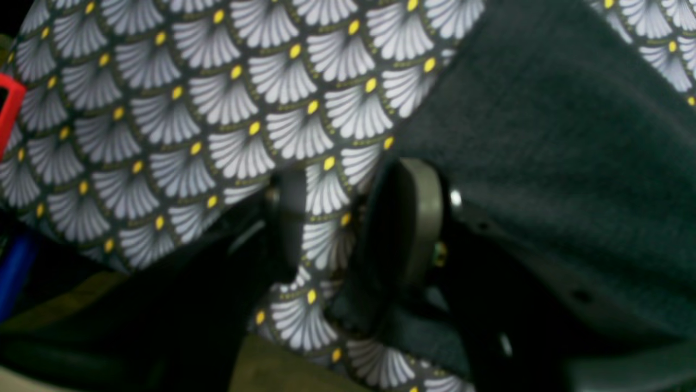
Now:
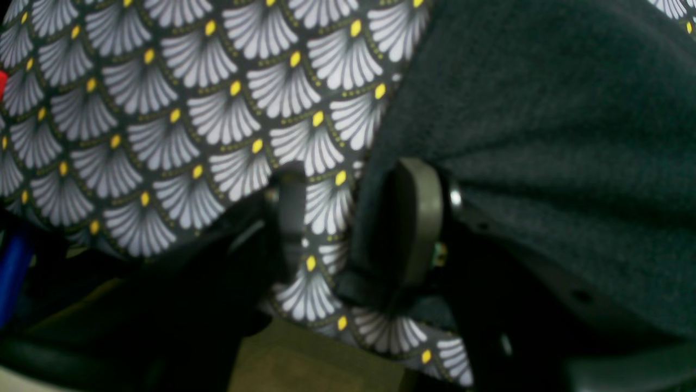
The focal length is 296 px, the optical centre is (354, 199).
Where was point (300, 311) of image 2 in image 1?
[297, 341]
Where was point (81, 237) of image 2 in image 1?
[94, 254]
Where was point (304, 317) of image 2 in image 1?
[301, 347]
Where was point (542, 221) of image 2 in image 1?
hidden
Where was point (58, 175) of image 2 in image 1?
[78, 193]
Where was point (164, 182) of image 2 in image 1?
[179, 208]
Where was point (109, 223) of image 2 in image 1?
[123, 243]
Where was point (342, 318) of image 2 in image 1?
[337, 350]
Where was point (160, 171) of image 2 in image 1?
[177, 198]
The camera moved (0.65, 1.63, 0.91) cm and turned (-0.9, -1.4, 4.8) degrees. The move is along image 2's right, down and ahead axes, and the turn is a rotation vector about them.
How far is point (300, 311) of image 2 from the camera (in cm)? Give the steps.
In image 1: (297, 341)
Lens distortion: small
Corrected for the turn = (297, 341) rotated by (0.9, 1.4, -4.8) degrees = (317, 339)
Parallax in y = 339 - 311 = 28 px
Pixels from centre = 339 - 199 = 140 px
Depth = (focal length * move down - pixels from centre * move ahead) / parallax = (296 * 1.63 - 140 * 0.91) / 28 = (482.48 - 127.4) / 28 = 355.08 / 28 = 12.7 cm
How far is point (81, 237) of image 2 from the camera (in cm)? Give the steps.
In image 1: (94, 254)
Lens distortion: small
Corrected for the turn = (94, 254) rotated by (0.9, 1.4, -4.8) degrees = (113, 269)
Parallax in x = 113 - 81 = 32 px
Pixels from centre = 113 - 354 = -241 px
Depth = (focal length * move right - pixels from centre * move ahead) / parallax = (296 * 0.65 - (-241) * 0.91) / 32 = (192.4 - (-219.31)) / 32 = 411.71 / 32 = 12.9 cm
